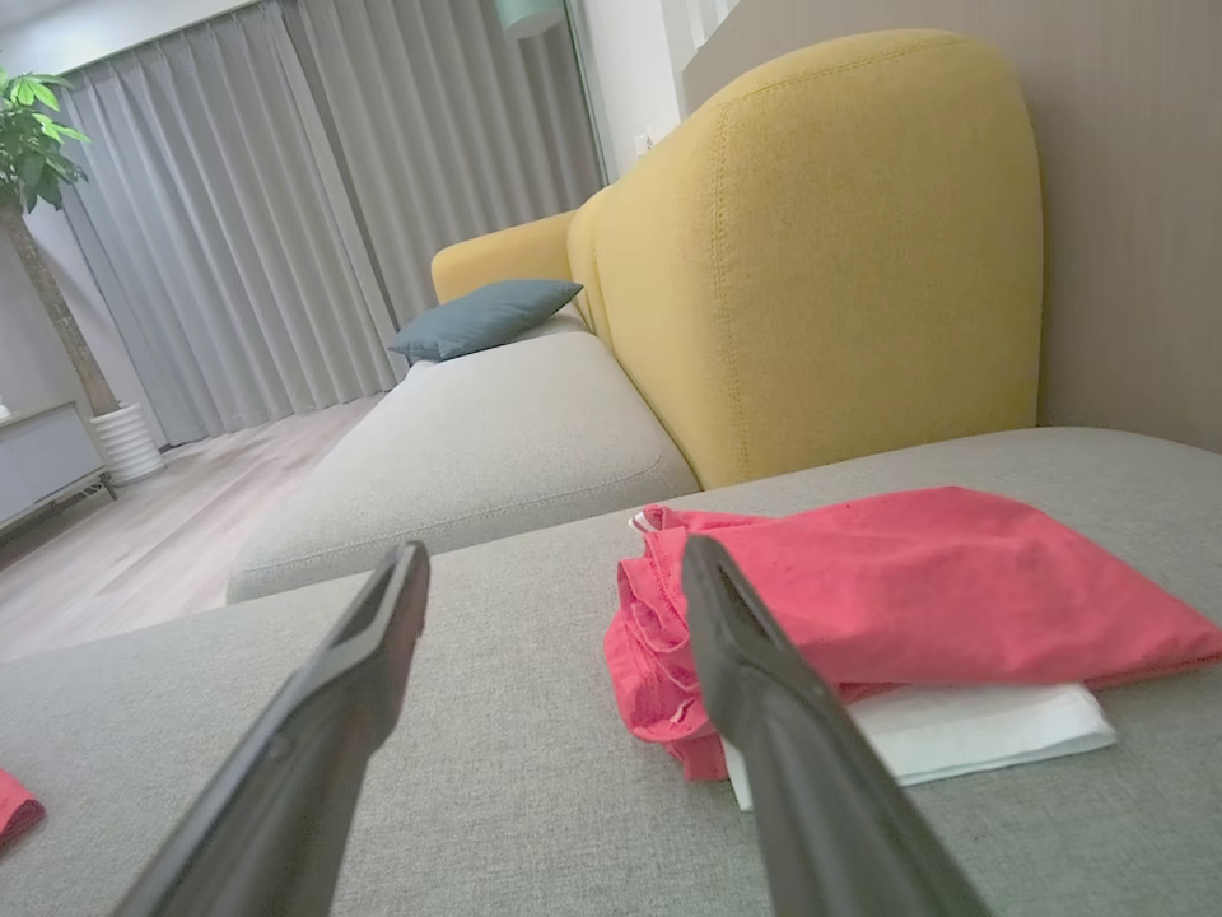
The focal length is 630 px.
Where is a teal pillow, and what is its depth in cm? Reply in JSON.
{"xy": [480, 320], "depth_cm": 172.0}
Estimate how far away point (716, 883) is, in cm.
20.0
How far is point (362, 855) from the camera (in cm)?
23.9
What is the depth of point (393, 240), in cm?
358.6
